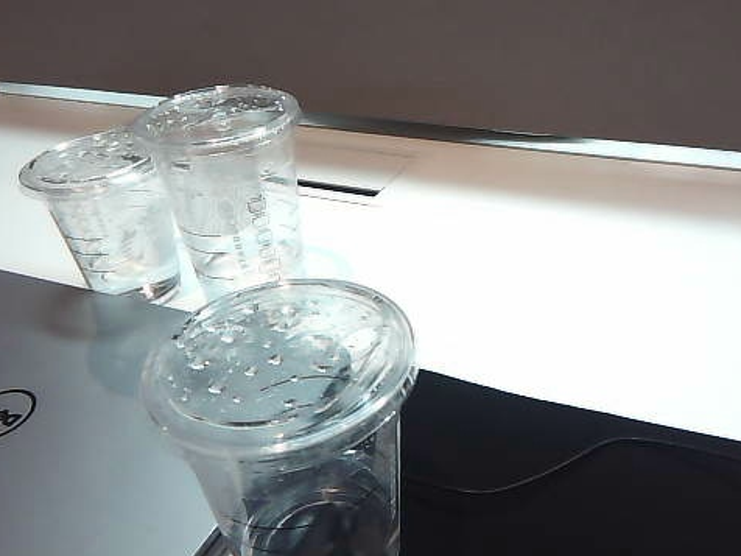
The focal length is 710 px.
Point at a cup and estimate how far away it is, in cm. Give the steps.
Location: (277, 390)
Opposite edges: (188, 463), (402, 402)
Span in the image = √((402 − 188)² + (463 − 402)²) = 223 px
Real span ≈ 7.2 cm
Depth = focal length × real span ÷ span in the image = 710 × 7.2 ÷ 223 = 22.9 cm
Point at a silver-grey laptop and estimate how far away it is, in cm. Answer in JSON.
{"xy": [59, 522], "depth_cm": 32.4}
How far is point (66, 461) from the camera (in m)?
0.356
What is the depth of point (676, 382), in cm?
40.2
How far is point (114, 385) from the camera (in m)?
0.405
